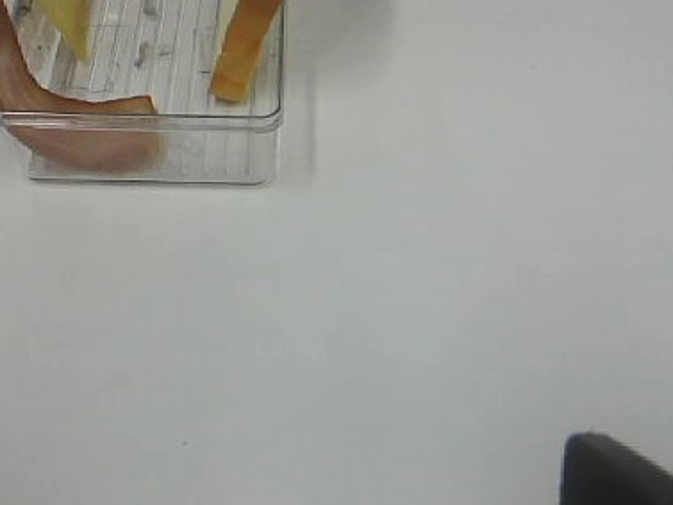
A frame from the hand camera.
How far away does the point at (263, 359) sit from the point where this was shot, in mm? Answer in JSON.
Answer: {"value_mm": 373}
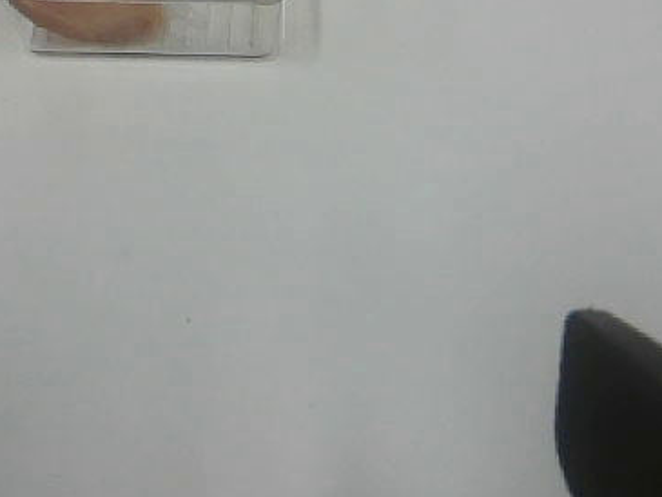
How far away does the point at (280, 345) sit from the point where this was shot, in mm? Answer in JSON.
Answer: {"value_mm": 354}
